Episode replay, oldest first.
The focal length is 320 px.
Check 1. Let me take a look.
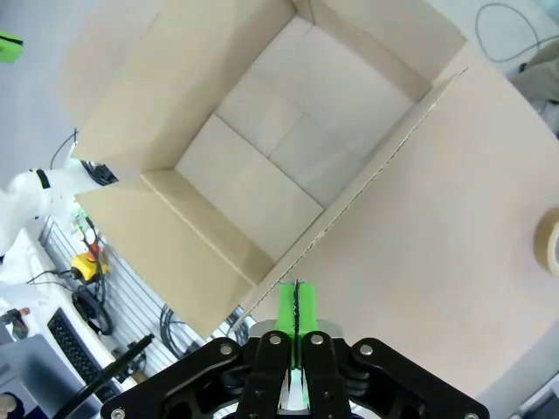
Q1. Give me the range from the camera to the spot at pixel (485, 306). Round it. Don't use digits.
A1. forty-five centimetres

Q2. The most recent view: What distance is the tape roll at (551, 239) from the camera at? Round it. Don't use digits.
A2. thirty-six centimetres

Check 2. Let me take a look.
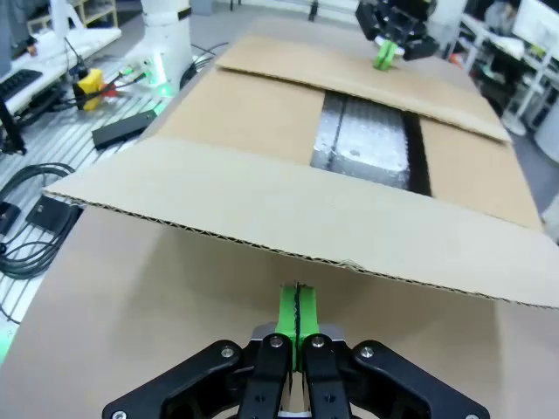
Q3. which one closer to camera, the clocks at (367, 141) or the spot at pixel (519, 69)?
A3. the clocks at (367, 141)

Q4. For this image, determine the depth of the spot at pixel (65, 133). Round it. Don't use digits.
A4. sixty centimetres

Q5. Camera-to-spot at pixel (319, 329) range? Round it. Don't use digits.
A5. twelve centimetres

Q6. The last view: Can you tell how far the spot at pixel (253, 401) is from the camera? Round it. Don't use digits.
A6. eight centimetres

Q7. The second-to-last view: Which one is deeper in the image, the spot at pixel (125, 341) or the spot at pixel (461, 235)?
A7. the spot at pixel (125, 341)

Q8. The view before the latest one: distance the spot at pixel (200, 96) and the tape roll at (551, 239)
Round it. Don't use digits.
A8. fifty-eight centimetres

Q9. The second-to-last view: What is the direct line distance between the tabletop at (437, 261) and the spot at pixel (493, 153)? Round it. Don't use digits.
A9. twenty centimetres

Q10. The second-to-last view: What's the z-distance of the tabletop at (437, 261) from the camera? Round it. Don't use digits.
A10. forty-six centimetres

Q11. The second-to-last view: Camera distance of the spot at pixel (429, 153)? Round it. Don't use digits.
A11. forty-four centimetres

